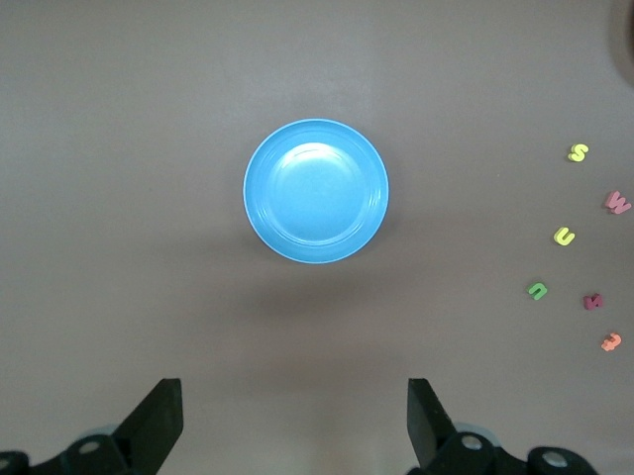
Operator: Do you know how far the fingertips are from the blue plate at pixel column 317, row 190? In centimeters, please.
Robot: About 39.9 centimeters.
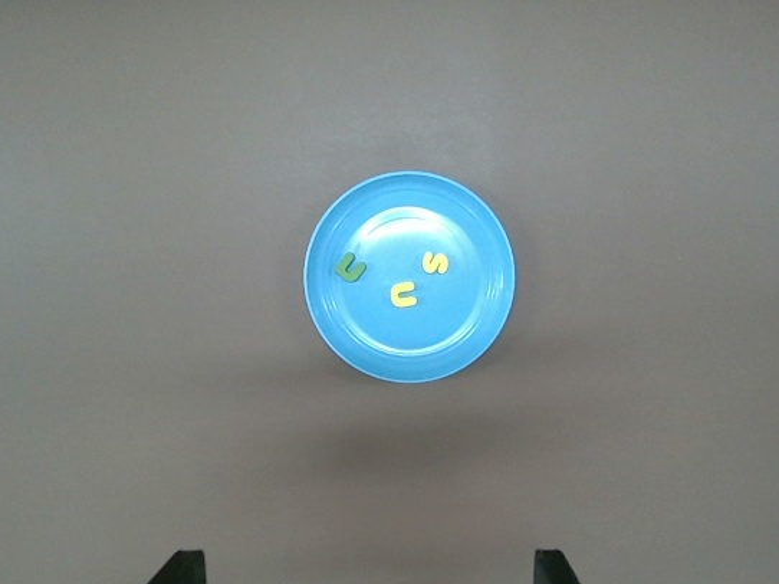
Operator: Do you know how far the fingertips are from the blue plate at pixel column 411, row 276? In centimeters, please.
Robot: About 39.9 centimeters.
